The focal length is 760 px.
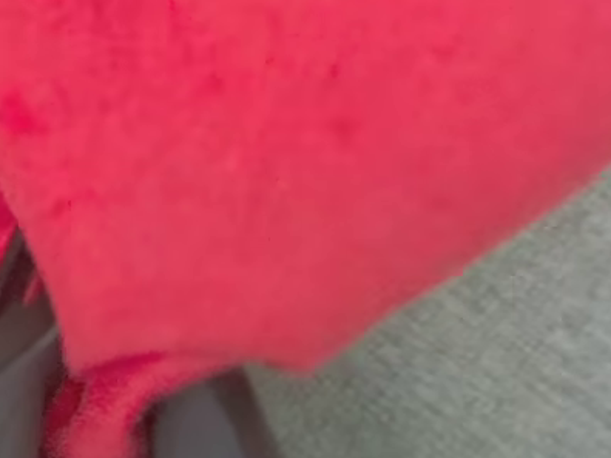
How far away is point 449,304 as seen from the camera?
0.433 ft

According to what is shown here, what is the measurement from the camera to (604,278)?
0.130 metres

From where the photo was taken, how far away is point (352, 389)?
133 millimetres

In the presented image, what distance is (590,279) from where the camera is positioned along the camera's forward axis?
0.428 ft

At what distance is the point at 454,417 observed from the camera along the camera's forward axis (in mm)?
132

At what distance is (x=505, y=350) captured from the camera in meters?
0.131
